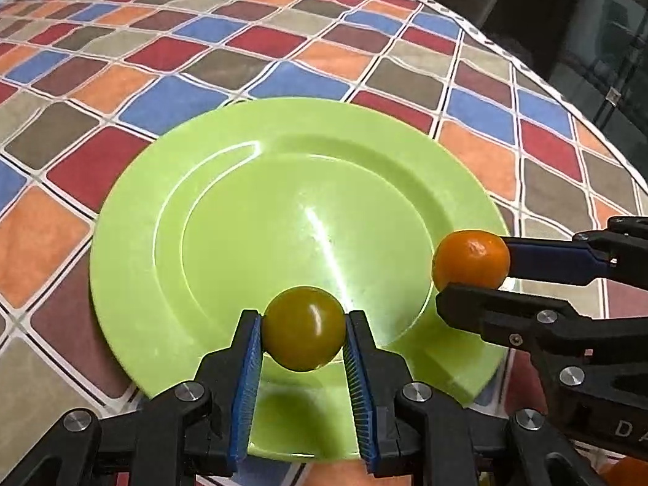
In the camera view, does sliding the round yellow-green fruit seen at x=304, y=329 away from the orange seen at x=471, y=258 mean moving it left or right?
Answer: left
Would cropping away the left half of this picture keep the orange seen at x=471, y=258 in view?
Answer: yes
